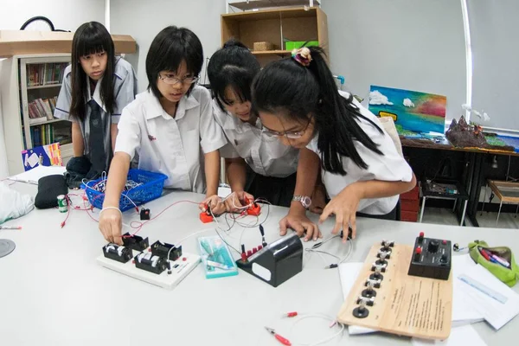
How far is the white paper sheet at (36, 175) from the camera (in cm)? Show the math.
Edges: (8, 179), (65, 169)
Actual size ≈ 29.8 cm
Size in pixels = sqrt((65 - 8)^2 + (179 - 169)^2) = 58 px
Focal length ≈ 390 px
Depth = focal length * actual size / size in pixels = 390 * 29.8 / 58 = 200.4 cm
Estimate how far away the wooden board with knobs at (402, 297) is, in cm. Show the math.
Edges: (337, 316), (452, 316)
Actual size ≈ 26.5 cm
Size in pixels = 452 - 337 = 115 px
Depth = focal length * actual size / size in pixels = 390 * 26.5 / 115 = 89.9 cm
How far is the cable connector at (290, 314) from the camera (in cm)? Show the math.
Edges: (283, 315), (298, 313)
Actual size ≈ 3.4 cm
Size in pixels = sqrt((298 - 283)^2 + (315 - 313)^2) = 15 px
Depth = focal length * actual size / size in pixels = 390 * 3.4 / 15 = 88.4 cm
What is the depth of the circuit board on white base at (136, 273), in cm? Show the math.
Edges: (96, 259), (197, 265)
Actual size ≈ 28.7 cm
Size in pixels = sqrt((197 - 96)^2 + (265 - 259)^2) = 101 px
Depth = focal length * actual size / size in pixels = 390 * 28.7 / 101 = 110.8 cm
